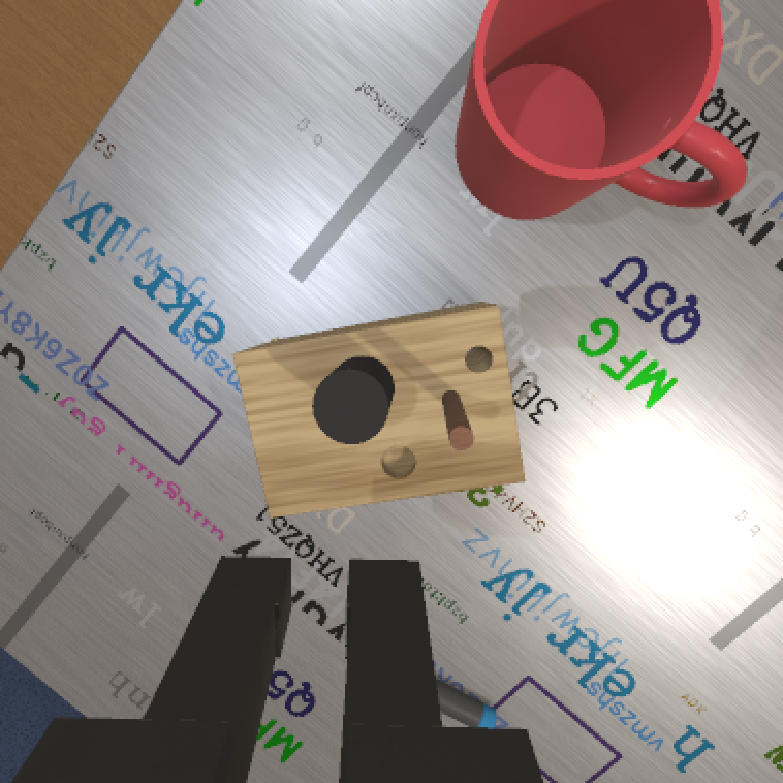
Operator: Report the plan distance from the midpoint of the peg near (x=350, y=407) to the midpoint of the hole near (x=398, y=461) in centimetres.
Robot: 3.4
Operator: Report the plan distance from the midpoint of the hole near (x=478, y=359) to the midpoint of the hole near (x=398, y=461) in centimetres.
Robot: 5.3
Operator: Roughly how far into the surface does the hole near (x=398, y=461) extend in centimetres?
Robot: 0.8
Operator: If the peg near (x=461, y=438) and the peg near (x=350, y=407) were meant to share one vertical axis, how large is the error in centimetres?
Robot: 3.5
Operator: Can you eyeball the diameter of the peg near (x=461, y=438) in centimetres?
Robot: 0.7
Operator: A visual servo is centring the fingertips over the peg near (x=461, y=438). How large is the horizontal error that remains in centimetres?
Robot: 3.7
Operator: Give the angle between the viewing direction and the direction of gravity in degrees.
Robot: 11
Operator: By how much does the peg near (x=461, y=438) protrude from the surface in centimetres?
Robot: 6.0
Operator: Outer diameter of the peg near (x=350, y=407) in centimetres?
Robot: 2.6
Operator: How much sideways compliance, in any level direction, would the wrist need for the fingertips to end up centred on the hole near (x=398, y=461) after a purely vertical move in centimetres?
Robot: 1.4
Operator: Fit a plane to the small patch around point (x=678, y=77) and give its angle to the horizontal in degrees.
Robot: 90
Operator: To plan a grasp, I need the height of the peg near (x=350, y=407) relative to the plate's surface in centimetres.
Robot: 3.8
